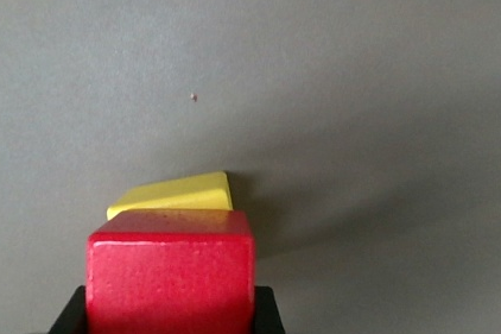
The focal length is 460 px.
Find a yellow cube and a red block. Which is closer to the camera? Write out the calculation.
Yellow cube: pixel (173, 195), depth ~ 19.3 cm
Red block: pixel (169, 306), depth ~ 13.3 cm
Comparison: 13.3 < 19.3
Closer: red block
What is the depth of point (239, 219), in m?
0.163
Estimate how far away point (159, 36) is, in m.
0.223
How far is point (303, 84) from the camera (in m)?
0.222
